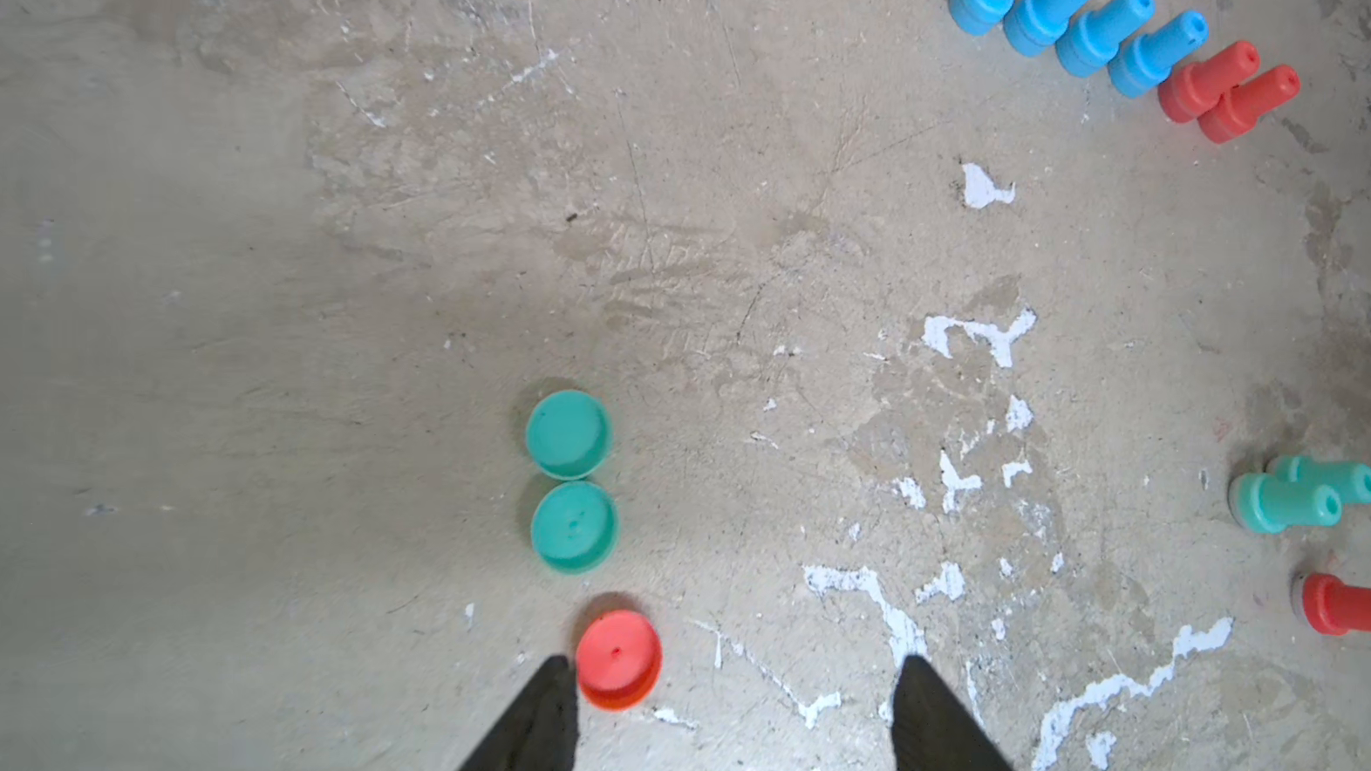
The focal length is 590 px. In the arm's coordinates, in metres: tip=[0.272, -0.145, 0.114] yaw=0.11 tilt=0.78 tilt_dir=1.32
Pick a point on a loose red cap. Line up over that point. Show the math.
Loose red cap: pixel (618, 658)
Spot straight below the gripper: (638, 607)
Gap right in the picture ≈ -0.006 m
Gap up in the picture ≈ -0.013 m
Picture right, in the arm's axes = (cos(yaw), sin(yaw)) = (cos(0.11), sin(0.11)) = (0.994, 0.110)
Picture up, in the arm's axes = (-sin(yaw), cos(yaw)) = (-0.110, 0.994)
Move = gap right * picture right + gap up * picture up = -0.006 * (0.994, 0.110) + (-0.013) * (-0.110, 0.994) = (-0.005, -0.014) m
Goal = tip + move = (0.272, -0.145) + (-0.005, -0.014) = (0.267, -0.159) m
Distance to move = sqrt((-0.005)^2 + (-0.014)^2) = 0.015 m
Lined up before the move (within 0.02 m)? 0.015 < 0.02, so yes
